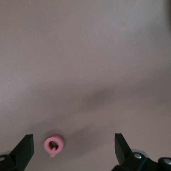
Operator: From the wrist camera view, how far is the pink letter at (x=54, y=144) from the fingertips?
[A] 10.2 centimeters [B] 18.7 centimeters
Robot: [A]
